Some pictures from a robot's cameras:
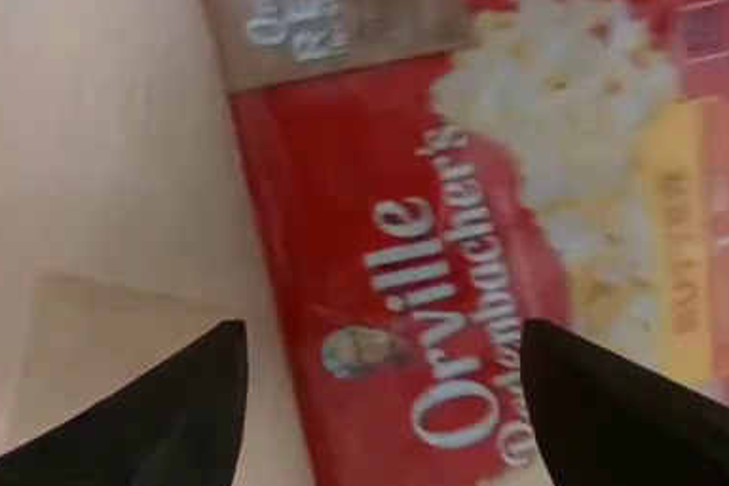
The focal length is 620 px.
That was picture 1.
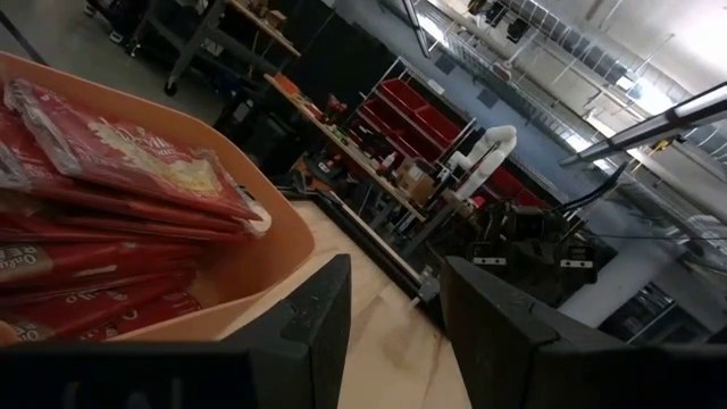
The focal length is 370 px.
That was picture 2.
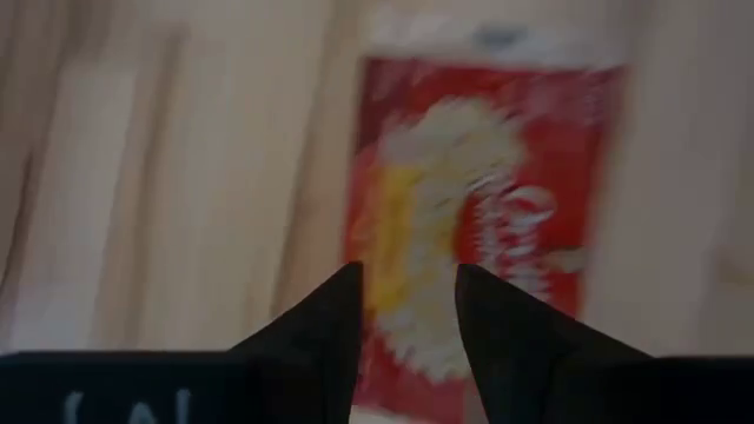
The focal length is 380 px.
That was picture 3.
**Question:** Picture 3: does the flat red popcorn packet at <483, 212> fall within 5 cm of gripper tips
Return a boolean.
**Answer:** false

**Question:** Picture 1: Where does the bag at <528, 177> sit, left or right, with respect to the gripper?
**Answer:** right

